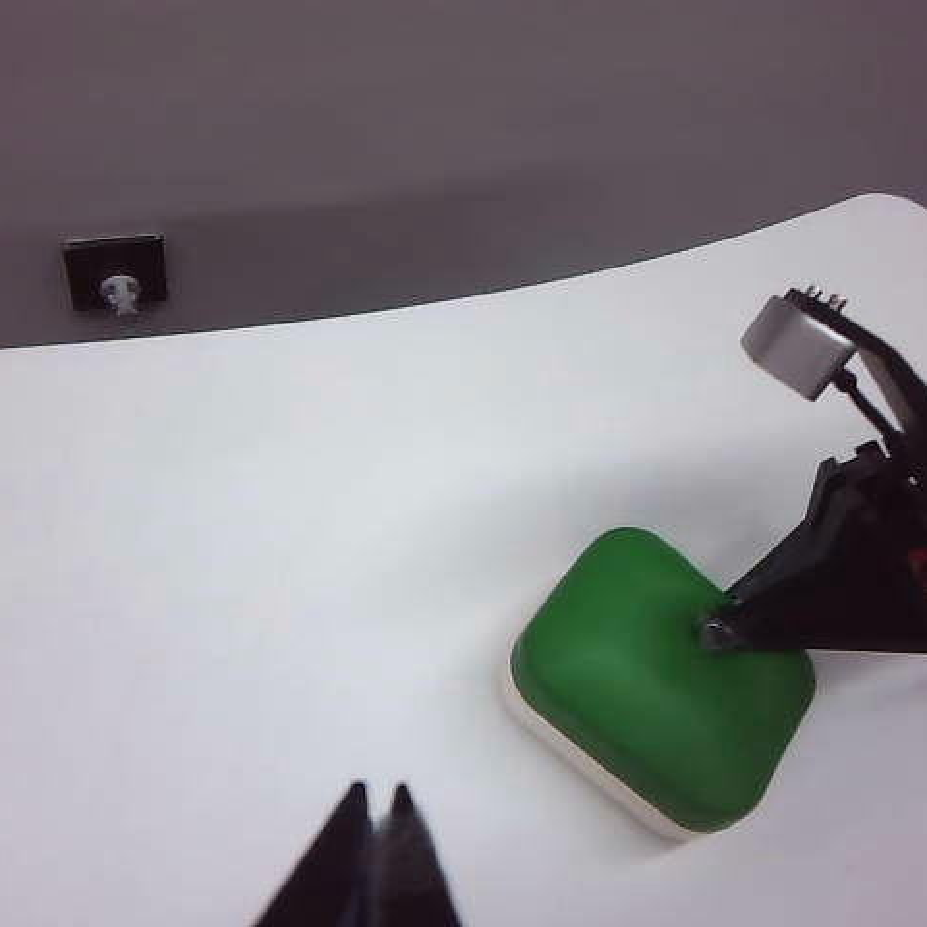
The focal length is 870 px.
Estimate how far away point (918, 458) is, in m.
0.280
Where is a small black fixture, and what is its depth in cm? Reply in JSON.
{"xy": [116, 273], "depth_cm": 83.1}
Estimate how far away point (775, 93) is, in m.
0.902
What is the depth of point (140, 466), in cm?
38.6
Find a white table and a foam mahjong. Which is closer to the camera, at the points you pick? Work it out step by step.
White table: at (116, 580), depth ≈ 35.6 cm
Foam mahjong: at (657, 678), depth ≈ 32.0 cm
Comparison: 32.0 < 35.6
Closer: foam mahjong
